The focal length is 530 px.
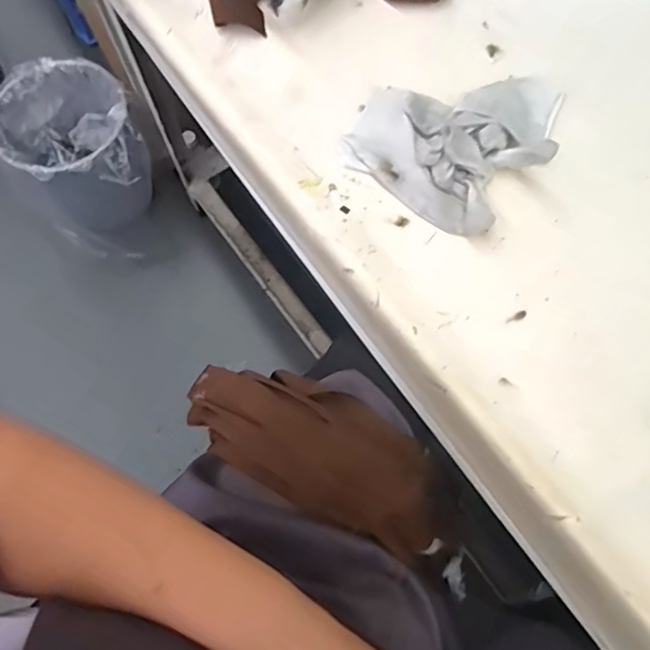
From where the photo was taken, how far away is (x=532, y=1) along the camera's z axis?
1.587ft

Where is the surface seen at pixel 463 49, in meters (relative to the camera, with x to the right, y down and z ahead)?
(0.122, -0.241, 0.469)

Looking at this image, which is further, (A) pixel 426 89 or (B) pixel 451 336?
(A) pixel 426 89

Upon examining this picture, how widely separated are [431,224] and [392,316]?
0.080 meters

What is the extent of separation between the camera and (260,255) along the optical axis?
3.666 feet

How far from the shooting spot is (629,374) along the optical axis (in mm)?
357

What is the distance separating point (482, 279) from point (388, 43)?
0.766 feet

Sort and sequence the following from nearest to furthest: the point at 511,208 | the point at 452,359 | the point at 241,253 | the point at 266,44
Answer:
the point at 452,359
the point at 511,208
the point at 266,44
the point at 241,253

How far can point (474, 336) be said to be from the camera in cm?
37.5

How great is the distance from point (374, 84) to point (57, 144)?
979 millimetres

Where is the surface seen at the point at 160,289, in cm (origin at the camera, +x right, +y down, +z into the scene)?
(-43.8, -9.4, 142.0)

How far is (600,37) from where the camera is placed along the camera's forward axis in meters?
0.468

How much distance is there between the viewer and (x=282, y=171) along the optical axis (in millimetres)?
431

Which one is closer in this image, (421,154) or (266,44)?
(421,154)

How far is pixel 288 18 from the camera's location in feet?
1.555

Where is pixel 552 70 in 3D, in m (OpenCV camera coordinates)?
(0.196, -0.219, 0.461)

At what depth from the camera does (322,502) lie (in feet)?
1.436

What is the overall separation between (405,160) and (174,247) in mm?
1037

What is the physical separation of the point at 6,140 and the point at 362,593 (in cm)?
112.2

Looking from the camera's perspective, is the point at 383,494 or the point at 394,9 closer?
the point at 383,494

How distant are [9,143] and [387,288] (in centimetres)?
105.6

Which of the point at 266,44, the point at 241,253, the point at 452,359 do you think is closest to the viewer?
the point at 452,359

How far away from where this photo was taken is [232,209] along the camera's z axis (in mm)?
1181
